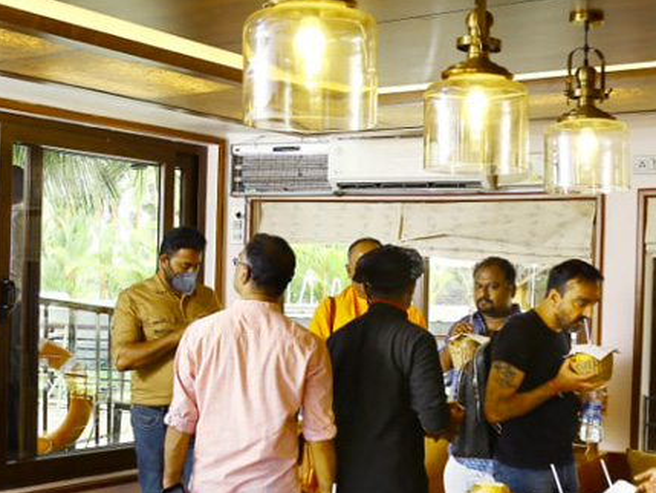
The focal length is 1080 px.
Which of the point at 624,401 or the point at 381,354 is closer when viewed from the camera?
the point at 381,354

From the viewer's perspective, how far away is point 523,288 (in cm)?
581

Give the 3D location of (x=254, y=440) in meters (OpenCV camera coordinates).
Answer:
(-0.22, 0.59, 3.26)

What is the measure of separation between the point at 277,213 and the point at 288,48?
4.47 metres

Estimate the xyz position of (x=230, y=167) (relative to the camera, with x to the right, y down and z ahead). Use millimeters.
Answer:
(-590, -469, 6536)

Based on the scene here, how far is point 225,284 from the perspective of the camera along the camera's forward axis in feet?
21.6

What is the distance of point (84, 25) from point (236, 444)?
188 centimetres

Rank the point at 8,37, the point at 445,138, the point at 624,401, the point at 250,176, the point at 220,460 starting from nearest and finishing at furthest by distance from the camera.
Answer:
the point at 445,138, the point at 220,460, the point at 8,37, the point at 624,401, the point at 250,176

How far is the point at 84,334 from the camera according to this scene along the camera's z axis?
229 inches

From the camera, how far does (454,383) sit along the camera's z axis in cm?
530

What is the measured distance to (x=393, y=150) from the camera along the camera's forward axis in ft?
20.1

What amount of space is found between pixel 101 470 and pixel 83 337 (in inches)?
28.6

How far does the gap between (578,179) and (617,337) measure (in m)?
2.51

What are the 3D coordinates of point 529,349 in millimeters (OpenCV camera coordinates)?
(713, 368, 3865)

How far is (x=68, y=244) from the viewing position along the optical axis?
5734mm

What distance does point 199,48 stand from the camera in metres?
4.82

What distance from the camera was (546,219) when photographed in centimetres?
570

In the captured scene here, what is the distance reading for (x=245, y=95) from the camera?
7.10 ft

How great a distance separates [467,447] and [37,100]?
9.13 ft

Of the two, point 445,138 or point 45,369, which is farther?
point 45,369

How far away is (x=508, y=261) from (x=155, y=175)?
2.12 metres

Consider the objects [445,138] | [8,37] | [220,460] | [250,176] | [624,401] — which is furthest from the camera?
[250,176]
